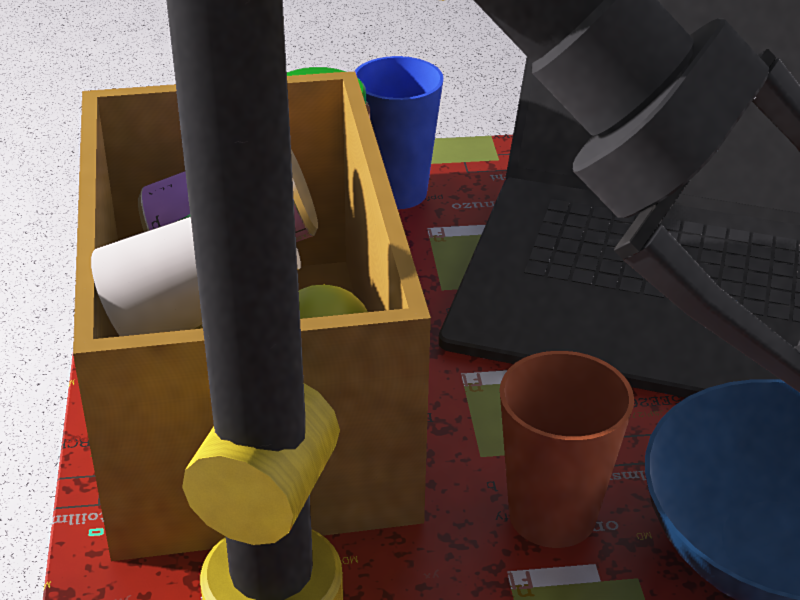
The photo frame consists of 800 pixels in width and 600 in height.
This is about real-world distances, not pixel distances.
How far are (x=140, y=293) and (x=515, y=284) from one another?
365 mm

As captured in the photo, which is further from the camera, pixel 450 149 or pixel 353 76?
pixel 450 149

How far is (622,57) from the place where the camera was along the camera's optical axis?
50.3 cm

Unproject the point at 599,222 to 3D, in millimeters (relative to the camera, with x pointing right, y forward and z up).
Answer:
(168, 1113, 65)

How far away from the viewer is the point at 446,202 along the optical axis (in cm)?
115.8

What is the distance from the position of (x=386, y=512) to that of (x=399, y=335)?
0.145 meters

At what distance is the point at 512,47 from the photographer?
2.857 meters

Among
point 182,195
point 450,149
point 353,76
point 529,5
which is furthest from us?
point 450,149

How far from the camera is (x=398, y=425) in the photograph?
2.633 feet

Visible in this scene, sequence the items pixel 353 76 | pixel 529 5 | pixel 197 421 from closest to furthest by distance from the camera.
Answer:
pixel 529 5 < pixel 197 421 < pixel 353 76

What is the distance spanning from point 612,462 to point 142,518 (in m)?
0.290

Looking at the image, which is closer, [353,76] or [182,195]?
[182,195]

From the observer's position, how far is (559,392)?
84.6 centimetres

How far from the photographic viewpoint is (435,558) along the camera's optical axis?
0.836 m

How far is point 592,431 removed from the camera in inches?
33.45

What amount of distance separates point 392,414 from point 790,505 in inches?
10.98

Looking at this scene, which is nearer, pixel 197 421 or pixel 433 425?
pixel 197 421

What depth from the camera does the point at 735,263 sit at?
1.068 metres

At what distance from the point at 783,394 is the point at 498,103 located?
1839mm

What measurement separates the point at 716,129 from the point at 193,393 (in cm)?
37.0

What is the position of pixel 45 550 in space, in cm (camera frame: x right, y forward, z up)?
(-46.0, 171.9, -32.5)

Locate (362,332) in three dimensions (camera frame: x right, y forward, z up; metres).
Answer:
(-0.021, 0.754, -0.018)

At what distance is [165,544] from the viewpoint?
831 mm
